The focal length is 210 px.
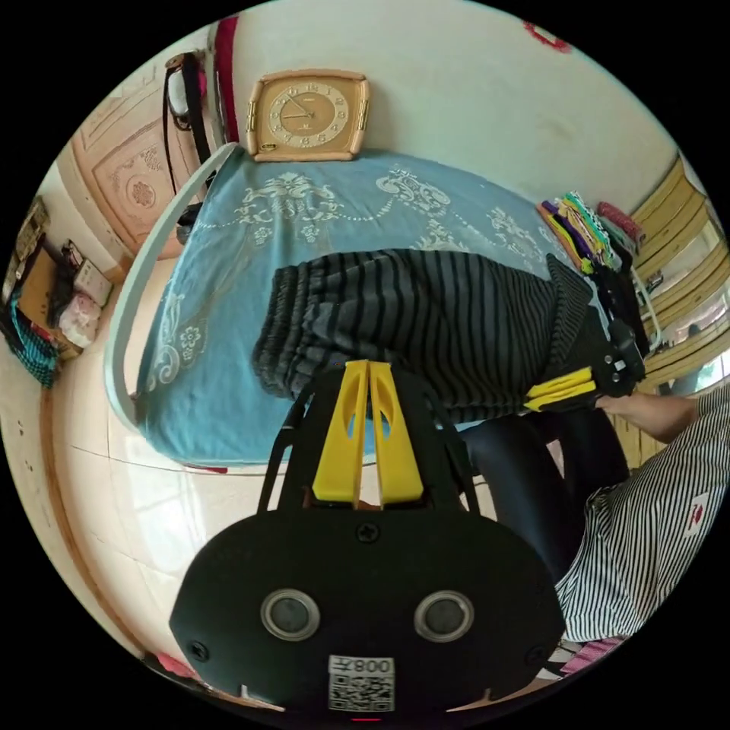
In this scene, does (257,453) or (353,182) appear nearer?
(257,453)

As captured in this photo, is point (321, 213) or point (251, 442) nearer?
point (251, 442)

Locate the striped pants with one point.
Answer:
[425,326]

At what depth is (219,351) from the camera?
1.201 ft

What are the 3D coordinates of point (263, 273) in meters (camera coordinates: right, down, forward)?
(-0.238, -0.226, 0.428)

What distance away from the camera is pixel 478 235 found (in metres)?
0.631

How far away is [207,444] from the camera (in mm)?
318

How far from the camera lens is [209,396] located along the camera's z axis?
13.35 inches

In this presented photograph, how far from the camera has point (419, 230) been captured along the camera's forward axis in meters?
0.558

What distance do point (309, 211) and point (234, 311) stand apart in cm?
37.8

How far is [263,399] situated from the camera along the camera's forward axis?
0.357 metres

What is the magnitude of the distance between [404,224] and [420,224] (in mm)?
60

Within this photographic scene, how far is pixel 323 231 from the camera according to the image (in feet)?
1.599

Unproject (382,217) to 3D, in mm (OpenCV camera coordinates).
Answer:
(46, -465, 546)

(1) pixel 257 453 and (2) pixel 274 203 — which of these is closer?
(1) pixel 257 453

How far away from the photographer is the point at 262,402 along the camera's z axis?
356 millimetres

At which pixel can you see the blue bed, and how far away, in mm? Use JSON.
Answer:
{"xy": [228, 252], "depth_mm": 430}

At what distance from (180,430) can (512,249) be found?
117.8 cm

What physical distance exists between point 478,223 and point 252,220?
0.809 meters
